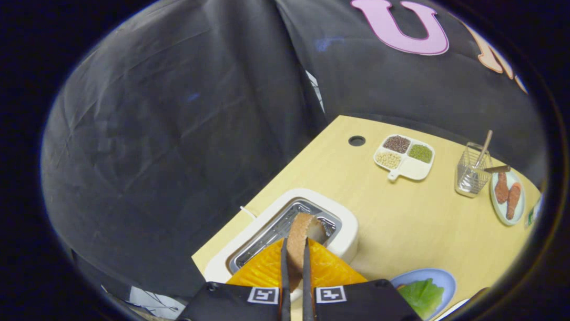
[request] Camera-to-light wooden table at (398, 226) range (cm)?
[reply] 26.3 cm
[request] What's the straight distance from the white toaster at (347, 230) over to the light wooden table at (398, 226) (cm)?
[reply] 20.8 cm
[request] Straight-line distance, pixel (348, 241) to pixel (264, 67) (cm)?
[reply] 70.1 cm
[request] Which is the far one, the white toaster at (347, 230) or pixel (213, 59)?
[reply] pixel (213, 59)
